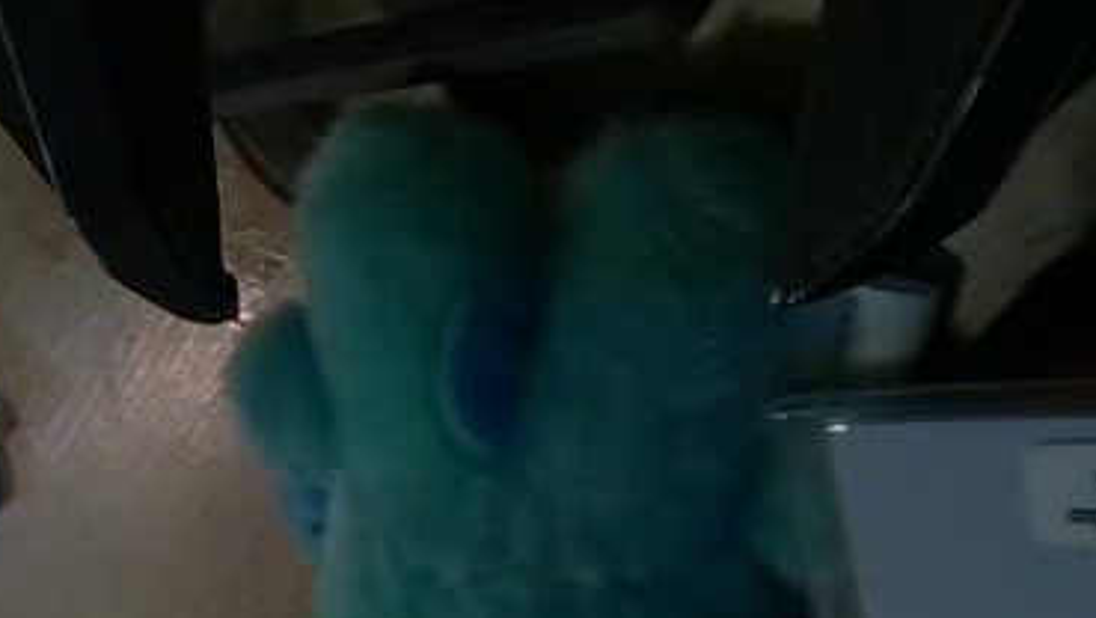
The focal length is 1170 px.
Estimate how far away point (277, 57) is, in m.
0.16
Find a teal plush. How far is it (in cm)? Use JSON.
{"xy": [503, 414], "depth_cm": 12.8}
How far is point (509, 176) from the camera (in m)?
0.13
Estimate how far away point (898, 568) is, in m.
0.12
